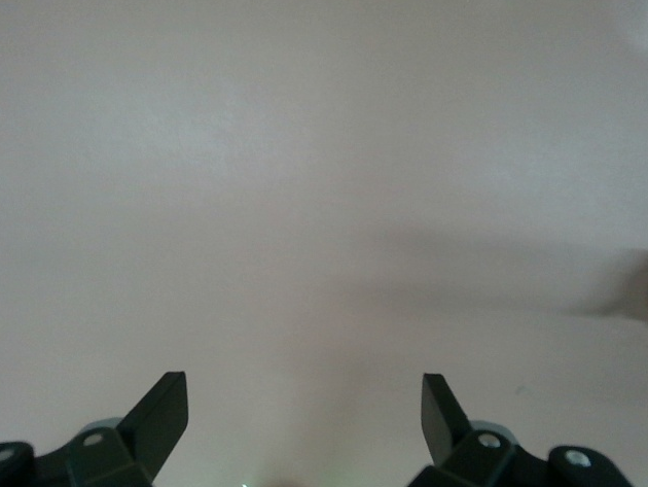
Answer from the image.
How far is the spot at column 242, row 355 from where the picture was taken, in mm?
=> 679 millimeters
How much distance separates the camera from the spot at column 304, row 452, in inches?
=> 27.9 inches
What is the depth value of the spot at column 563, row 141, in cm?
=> 62.4 centimeters
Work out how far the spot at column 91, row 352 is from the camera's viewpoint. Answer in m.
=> 0.678 meters
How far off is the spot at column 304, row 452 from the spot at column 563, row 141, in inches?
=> 26.9 inches
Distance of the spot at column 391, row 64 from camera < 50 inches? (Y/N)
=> Y
